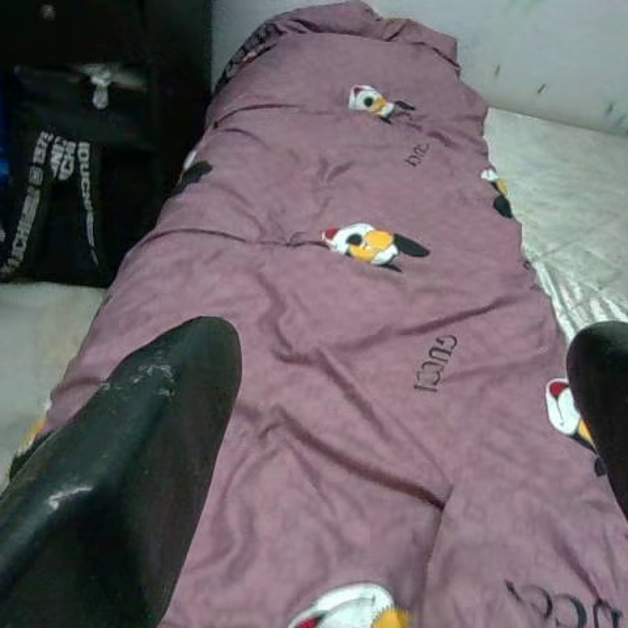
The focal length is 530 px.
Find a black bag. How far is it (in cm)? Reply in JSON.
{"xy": [87, 186], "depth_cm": 96.7}
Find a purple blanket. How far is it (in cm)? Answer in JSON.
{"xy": [394, 463], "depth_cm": 43.2}
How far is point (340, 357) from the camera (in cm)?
51.3
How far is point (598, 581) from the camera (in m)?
0.339
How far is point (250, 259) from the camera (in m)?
0.615
